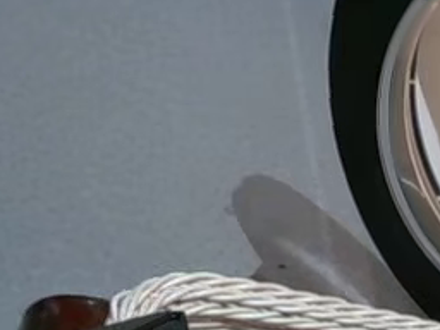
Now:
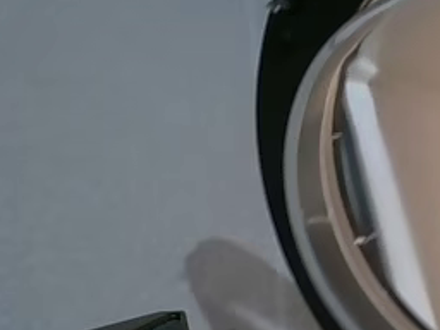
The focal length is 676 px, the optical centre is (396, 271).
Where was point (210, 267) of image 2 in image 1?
[257, 202]
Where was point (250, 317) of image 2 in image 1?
[297, 251]
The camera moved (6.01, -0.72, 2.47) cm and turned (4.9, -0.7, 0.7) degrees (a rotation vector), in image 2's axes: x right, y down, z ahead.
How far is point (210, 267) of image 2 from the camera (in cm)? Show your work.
Same point in image 1: (257, 202)
Lens distortion: small
Without the rotation = (257, 202) rotated by (-4.9, 0.7, -0.7) degrees = (266, 262)
Shift in x = 266 - 210 = 56 px
Pixels from centre = 266 - 396 = -130 px
Depth = (focal length * move right - pixels from centre * move ahead) / shift = (676 * 6.01 - (-130) * 2.47) / 56 = (4062.76 - (-321.1)) / 56 = 4383.86 / 56 = 78.3 cm
